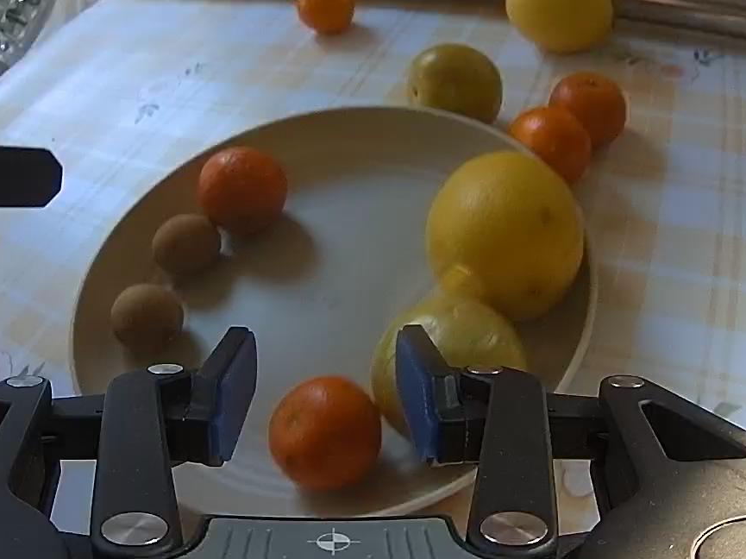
The round beige plate @ column 356, row 268 is the target; the vertical direction the small round orange tangerine needs to travel in the image is up.
the depth move for the round beige plate @ column 356, row 268 to reach the small round orange tangerine, relative to the camera, is closer
